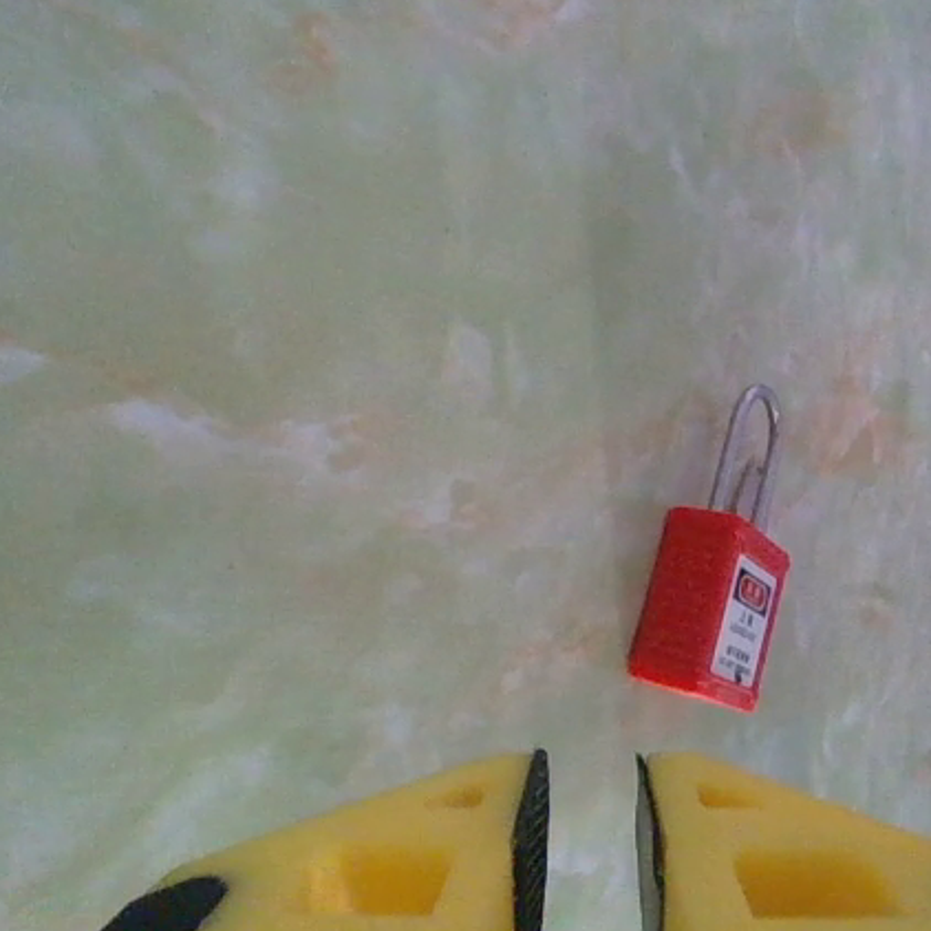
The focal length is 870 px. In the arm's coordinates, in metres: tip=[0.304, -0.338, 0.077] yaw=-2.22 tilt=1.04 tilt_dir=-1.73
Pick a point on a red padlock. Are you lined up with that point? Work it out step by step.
Red padlock: at (718, 579)
Spot straight below the gripper: (255, 643)
Gap right in the picture ≈ 0.114 m
Gap up in the picture ≈ -0.008 m (as if seen from straight overhead; perspective puts the point's pixel above the landing spot)
Picture right, in the arm's axes = (cos(yaw), sin(yaw)) = (cos(-2.22), sin(-2.22)) = (-0.605, -0.797)
Picture up, in the arm's axes = (-sin(yaw), cos(yaw)) = (0.797, -0.605)
Move = gap right × picture right + gap up × picture up = 0.114 × (-0.605, -0.797) + (-0.008) × (0.797, -0.605) = (-0.075, -0.086) m
Target = tip + move = (0.304, -0.338) + (-0.075, -0.086) = (0.229, -0.424) m
Length of the move = √((-0.075)² + (-0.086)²) = 0.114 m
Lined up (within 0.02 m)? 0.114 ≥ 0.02, so no
